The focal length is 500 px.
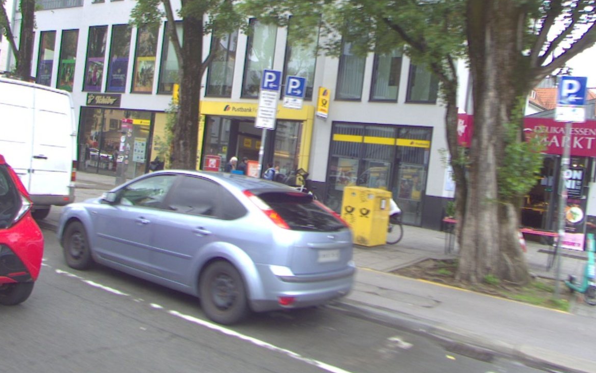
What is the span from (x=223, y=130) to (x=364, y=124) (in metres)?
8.76

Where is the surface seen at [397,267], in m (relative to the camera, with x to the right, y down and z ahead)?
(1.85, 1.45, 9.35)

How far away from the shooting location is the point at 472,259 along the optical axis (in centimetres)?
879

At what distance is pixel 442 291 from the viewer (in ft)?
25.1

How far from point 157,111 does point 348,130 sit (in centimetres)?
986

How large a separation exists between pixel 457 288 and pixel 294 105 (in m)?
4.83

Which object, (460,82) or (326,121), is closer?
(460,82)

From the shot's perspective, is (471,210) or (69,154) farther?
(69,154)

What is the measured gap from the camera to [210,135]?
79.8 feet

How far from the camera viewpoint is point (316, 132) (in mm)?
20645

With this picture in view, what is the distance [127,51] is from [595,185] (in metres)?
25.9

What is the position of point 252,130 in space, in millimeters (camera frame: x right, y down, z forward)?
(-2246, -2645, 24727)

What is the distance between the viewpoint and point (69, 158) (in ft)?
31.6

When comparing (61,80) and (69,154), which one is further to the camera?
(61,80)

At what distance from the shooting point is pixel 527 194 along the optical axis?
9.03 meters

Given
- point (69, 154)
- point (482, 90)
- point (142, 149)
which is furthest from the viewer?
point (142, 149)

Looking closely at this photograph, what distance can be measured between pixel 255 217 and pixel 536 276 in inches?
253

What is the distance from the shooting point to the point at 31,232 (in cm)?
436

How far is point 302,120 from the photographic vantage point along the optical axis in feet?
69.6

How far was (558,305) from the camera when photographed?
7.46 m

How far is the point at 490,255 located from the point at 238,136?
17.9m

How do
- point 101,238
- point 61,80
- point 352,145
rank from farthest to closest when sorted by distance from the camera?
point 61,80 > point 352,145 > point 101,238

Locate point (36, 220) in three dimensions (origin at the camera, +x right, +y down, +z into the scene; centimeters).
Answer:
(-227, 28, 437)
